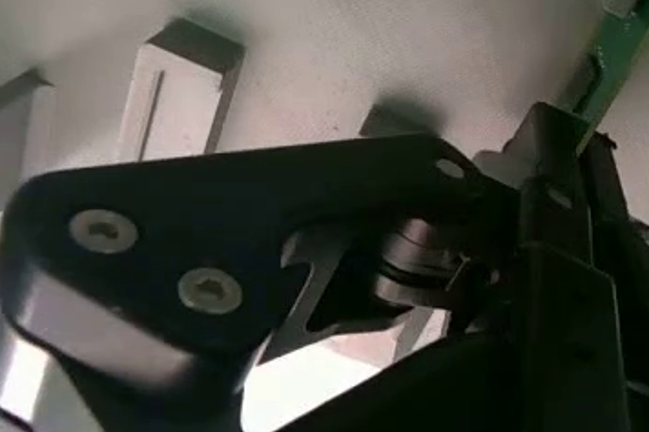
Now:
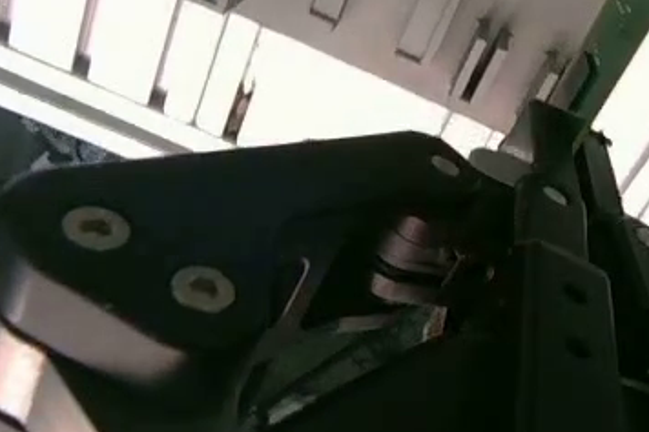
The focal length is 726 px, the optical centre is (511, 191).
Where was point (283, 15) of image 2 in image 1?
hidden
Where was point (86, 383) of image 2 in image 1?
on the gripper
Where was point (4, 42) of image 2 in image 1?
out of view
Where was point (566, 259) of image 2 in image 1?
on the gripper
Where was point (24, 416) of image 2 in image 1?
on the gripper
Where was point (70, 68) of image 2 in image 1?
out of view
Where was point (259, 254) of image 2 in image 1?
on the gripper
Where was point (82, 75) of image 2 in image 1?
out of view
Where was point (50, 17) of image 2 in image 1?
out of view
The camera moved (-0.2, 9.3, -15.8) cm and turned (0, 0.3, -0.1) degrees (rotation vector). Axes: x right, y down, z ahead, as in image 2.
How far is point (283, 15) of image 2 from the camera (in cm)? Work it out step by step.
In image 1: hidden, so can't triangulate
Estimated depth ≈ 34.1 cm
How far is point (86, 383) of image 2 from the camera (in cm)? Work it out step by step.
In image 1: it moves with the camera, so can't triangulate
Estimated depth ≈ 7.1 cm
